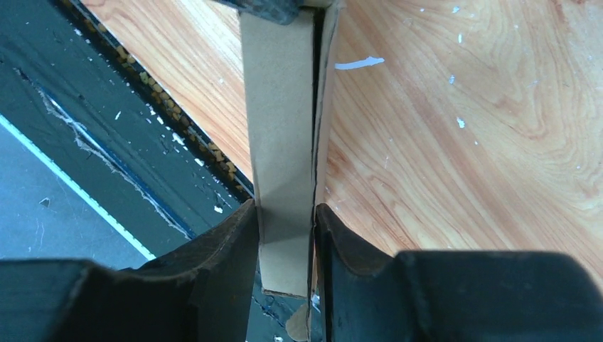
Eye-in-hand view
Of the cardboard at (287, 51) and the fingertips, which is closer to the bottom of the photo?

The fingertips are closer to the bottom edge than the cardboard at (287, 51).

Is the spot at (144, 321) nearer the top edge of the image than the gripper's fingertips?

No.

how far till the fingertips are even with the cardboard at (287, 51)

Roughly 1.3 centimeters.

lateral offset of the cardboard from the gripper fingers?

Roughly 0.2 centimeters to the right.

